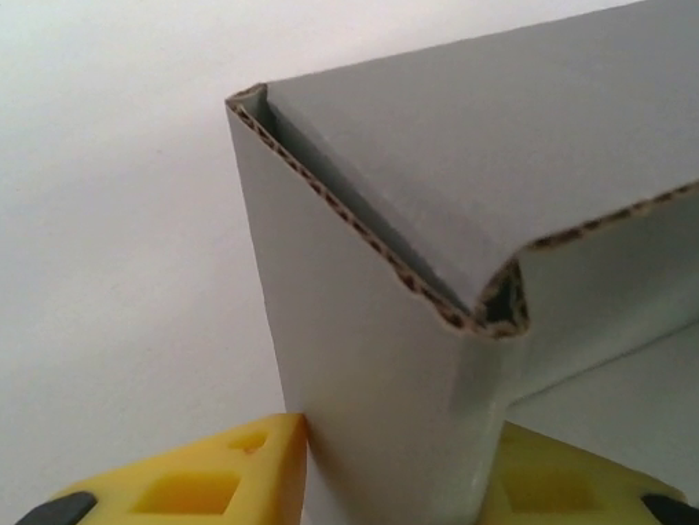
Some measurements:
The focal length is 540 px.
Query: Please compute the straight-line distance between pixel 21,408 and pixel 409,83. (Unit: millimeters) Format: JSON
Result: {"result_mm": 118}
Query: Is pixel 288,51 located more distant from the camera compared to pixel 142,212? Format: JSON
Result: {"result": true}
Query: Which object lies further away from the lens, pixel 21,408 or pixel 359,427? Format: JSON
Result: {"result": "pixel 21,408"}
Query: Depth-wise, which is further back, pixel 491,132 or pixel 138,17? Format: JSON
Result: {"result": "pixel 138,17"}
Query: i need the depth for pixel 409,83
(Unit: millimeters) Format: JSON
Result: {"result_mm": 75}
